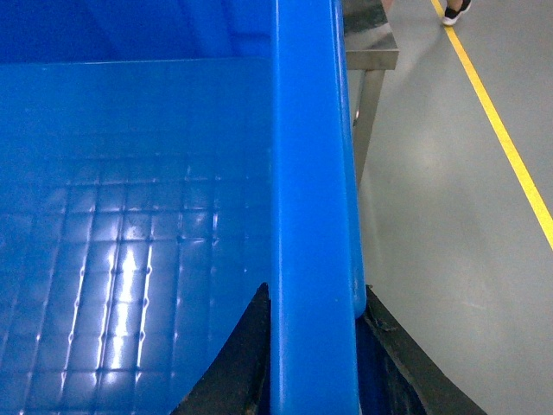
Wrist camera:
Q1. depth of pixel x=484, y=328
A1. About 112.8 centimeters

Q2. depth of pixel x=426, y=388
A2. About 6.2 centimeters

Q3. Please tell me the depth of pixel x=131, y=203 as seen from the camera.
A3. About 24.7 centimeters

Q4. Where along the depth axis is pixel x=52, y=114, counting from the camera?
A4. About 26.9 centimeters

